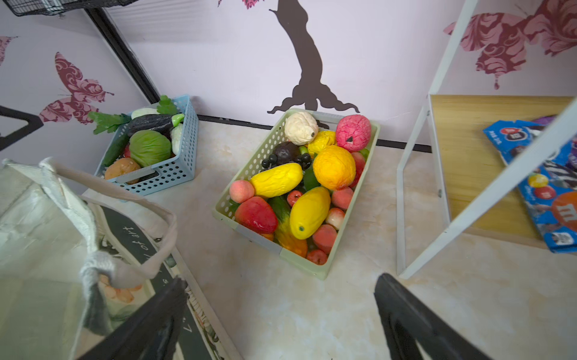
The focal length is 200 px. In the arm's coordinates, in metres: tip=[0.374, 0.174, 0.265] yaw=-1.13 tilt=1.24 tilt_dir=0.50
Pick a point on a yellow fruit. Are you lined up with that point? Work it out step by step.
Yellow fruit: at (309, 211)
Where the gripper would land if lowered straight down: (313, 346)
Error right in the image ≈ 0.017 m
Error up in the image ≈ 0.140 m
Image right, in the arm's axes = (cos(yaw), sin(yaw)) = (cos(-1.13), sin(-1.13)) = (0.427, -0.904)
Image up, in the arm's axes = (-sin(yaw), cos(yaw)) = (0.904, 0.427)
Move = error right * image right + error up * image up = 0.017 * (0.427, -0.904) + 0.140 * (0.904, 0.427) = (0.134, 0.044) m
Goal = tip + move = (0.374, 0.174) + (0.134, 0.044) = (0.508, 0.218) m
Distance to move = sqrt(0.134^2 + 0.044^2) = 0.141 m
Lined up (within 0.02 m)? 0.141 >= 0.02, so no
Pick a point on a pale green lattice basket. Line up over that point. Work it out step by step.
Pale green lattice basket: at (223, 210)
Where the gripper would land if lowered straight down: (313, 346)
Error right in the image ≈ -0.132 m
Error up in the image ≈ 0.172 m
Image right, in the arm's axes = (cos(yaw), sin(yaw)) = (cos(-1.13), sin(-1.13)) = (0.427, -0.904)
Image up, in the arm's axes = (-sin(yaw), cos(yaw)) = (0.904, 0.427)
Move = error right * image right + error up * image up = -0.132 * (0.427, -0.904) + 0.172 * (0.904, 0.427) = (0.099, 0.193) m
Goal = tip + move = (0.374, 0.174) + (0.099, 0.193) = (0.473, 0.367) m
Distance to move = sqrt(0.099^2 + 0.193^2) = 0.217 m
Already lined up (within 0.02 m)? 0.217 >= 0.02, so no
